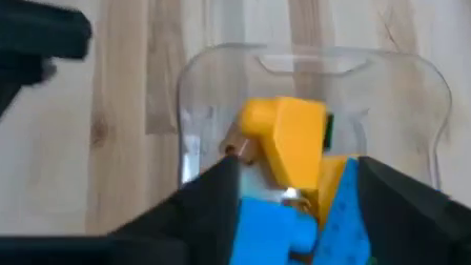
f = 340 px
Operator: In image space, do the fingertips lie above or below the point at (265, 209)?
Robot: Above
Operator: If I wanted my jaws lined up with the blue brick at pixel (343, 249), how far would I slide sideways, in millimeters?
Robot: 40 mm to the right
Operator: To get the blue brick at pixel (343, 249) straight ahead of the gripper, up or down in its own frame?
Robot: Down
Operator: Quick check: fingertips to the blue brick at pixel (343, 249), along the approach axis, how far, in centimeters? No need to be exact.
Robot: Approx. 8 cm
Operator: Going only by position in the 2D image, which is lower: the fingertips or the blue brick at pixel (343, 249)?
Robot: The blue brick at pixel (343, 249)
